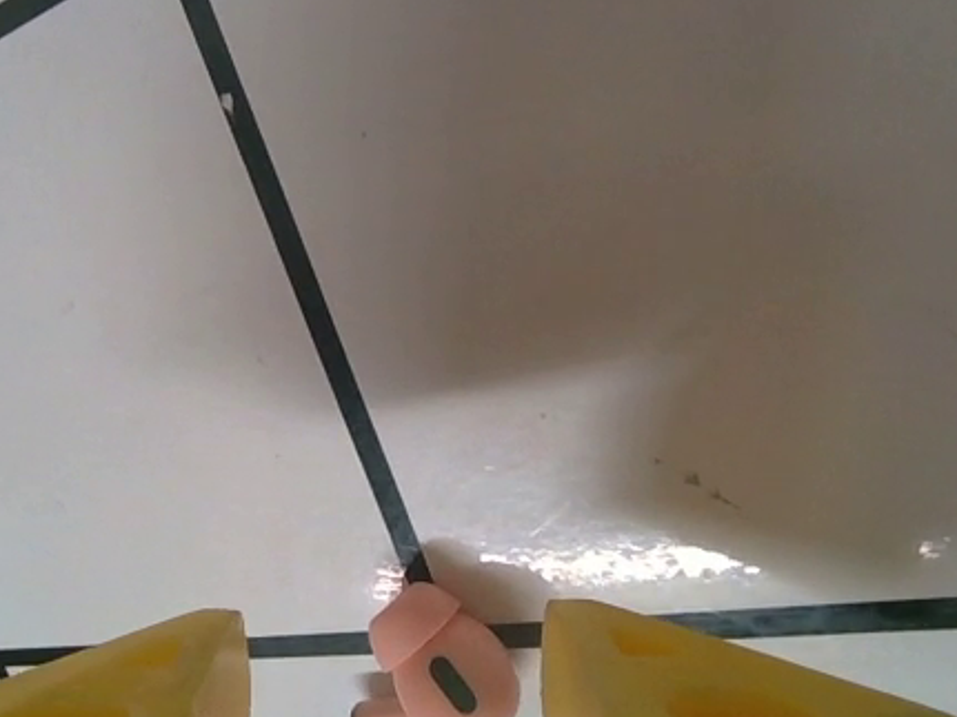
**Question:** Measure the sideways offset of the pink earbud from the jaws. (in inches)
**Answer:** 0.3 to the right

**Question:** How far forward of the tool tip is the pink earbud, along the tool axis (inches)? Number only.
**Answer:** 0.5

